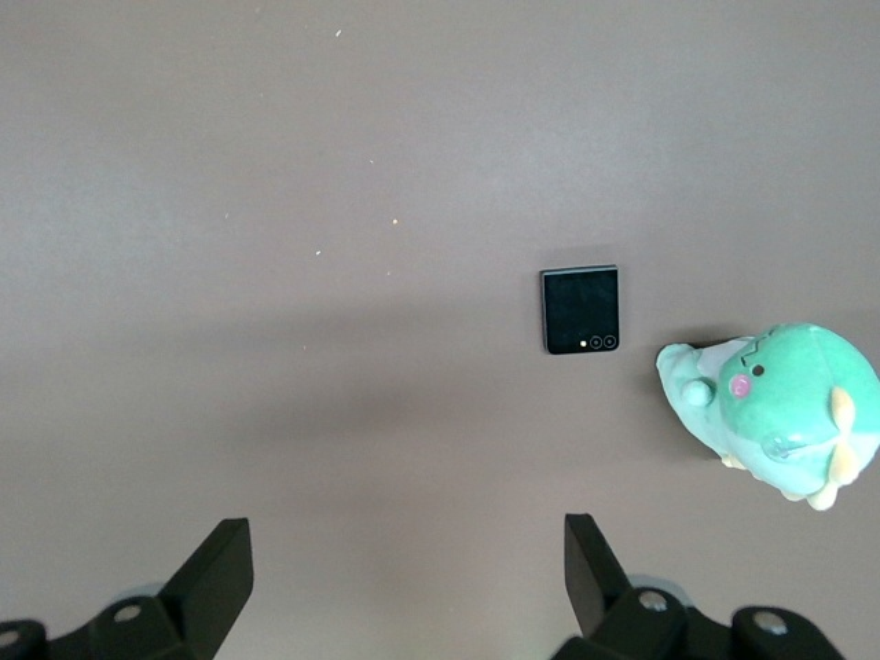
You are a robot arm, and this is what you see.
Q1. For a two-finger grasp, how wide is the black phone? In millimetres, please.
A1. 71mm

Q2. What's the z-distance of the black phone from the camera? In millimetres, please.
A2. 519mm

